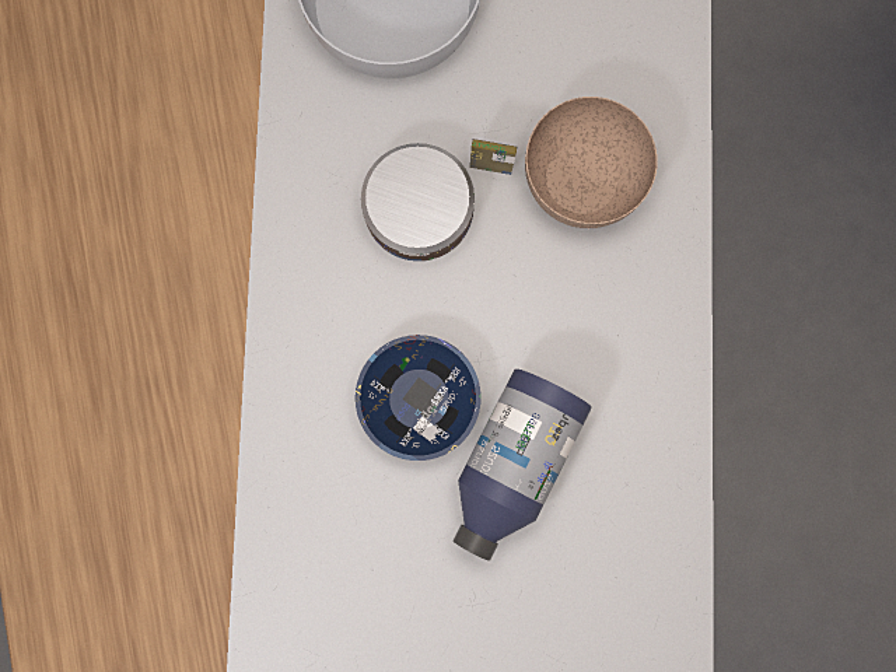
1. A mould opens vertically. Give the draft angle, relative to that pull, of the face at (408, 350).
37°
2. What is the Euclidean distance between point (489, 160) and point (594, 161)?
8.7 cm
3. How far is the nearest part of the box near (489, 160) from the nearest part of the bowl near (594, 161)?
0.7 cm
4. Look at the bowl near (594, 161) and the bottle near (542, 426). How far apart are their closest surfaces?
11.4 cm
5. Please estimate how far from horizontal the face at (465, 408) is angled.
53°
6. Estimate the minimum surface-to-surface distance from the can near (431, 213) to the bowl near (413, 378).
6.0 cm
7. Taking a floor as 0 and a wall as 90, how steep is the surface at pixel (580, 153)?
0°
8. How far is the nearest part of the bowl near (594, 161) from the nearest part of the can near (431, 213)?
4.0 cm
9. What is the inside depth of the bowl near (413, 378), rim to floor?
2.5 cm
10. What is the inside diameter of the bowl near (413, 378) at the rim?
8.5 cm
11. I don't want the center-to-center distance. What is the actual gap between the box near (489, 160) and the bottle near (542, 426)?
15.5 cm
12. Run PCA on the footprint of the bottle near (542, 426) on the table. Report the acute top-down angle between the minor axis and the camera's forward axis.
63°
